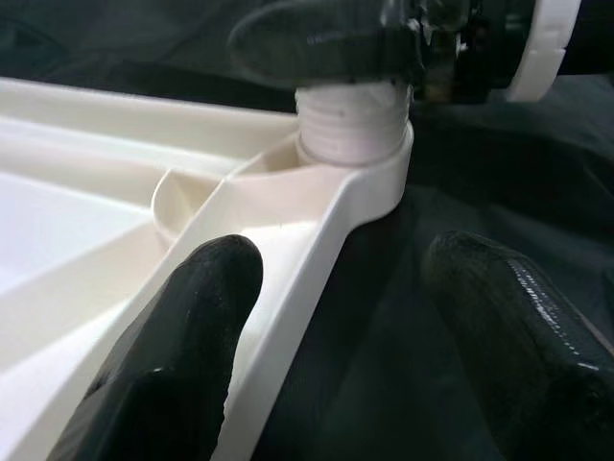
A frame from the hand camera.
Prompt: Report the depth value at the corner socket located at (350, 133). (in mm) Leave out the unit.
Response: 138

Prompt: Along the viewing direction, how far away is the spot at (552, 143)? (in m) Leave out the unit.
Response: 0.190

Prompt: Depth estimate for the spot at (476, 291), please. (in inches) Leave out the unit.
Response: 3.0

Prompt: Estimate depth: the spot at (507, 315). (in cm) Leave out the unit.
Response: 6.7

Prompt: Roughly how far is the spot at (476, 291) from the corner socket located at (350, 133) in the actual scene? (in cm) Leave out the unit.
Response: 7.9

